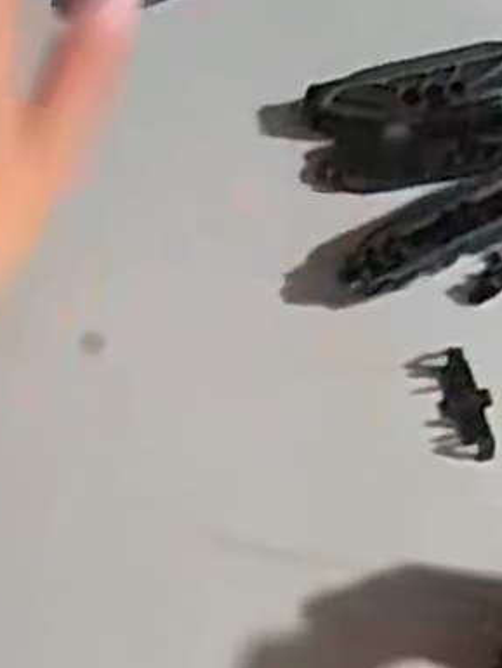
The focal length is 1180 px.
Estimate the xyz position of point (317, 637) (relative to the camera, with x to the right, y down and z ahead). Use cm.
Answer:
(1.9, 8.7, 33.7)

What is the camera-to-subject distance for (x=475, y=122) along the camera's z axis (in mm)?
390

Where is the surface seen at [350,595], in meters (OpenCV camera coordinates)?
(0.028, 0.076, 0.341)

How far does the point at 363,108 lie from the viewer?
0.390 m

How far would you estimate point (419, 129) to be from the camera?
0.390 metres

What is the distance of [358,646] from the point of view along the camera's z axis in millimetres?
336

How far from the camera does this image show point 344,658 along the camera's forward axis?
1.099ft

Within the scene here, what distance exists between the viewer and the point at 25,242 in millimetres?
318

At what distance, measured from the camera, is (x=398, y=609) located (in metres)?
0.339

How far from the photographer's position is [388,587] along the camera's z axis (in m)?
0.341

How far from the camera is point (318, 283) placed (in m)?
0.372
